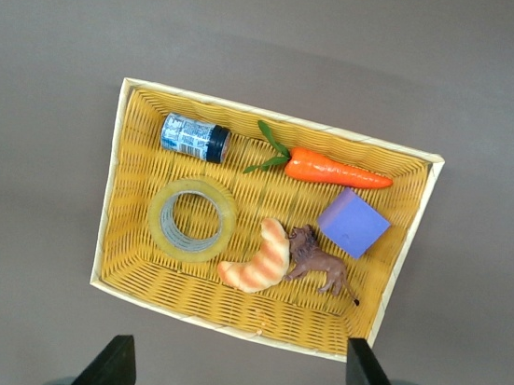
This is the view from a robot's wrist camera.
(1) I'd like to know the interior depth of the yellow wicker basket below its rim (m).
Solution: 0.065 meters
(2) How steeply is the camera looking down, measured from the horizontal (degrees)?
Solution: 80°
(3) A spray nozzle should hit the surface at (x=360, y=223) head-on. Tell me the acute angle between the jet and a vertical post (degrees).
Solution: 1°
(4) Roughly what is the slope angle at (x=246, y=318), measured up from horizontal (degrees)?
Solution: 61°
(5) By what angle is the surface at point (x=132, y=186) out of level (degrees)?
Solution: 71°
